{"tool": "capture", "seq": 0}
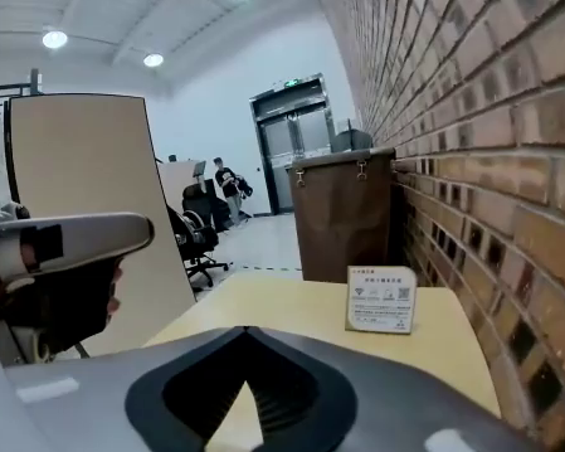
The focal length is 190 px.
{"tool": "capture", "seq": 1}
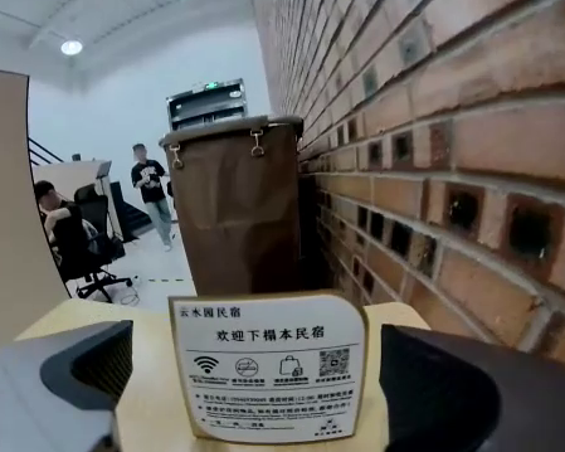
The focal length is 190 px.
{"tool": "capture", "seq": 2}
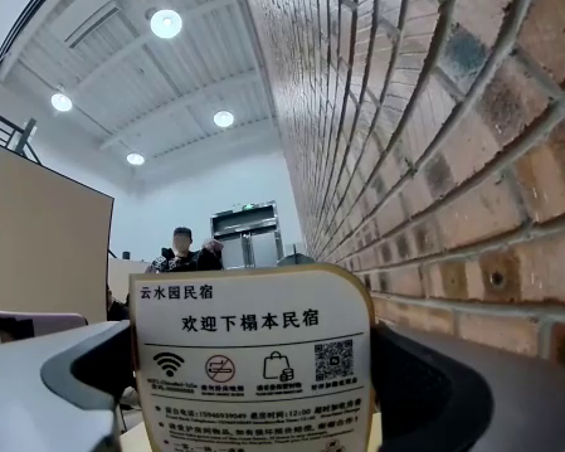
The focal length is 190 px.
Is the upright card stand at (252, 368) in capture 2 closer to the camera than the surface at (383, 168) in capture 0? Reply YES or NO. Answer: YES
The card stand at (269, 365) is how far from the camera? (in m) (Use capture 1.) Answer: 0.094
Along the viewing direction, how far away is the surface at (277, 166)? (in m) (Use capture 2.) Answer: 5.299
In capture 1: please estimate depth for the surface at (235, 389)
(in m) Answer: 0.092
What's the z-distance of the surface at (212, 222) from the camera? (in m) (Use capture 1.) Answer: 0.492
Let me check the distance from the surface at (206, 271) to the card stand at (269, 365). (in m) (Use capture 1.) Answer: 0.504
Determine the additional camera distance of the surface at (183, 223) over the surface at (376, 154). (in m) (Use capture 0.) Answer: 1.113
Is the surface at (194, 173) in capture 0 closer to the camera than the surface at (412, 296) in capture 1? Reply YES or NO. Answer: NO
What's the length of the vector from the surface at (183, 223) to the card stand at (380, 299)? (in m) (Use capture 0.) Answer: 1.834
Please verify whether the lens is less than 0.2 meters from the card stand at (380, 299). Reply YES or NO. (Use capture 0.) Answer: NO
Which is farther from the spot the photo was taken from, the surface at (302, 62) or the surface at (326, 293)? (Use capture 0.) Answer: surface at (302, 62)
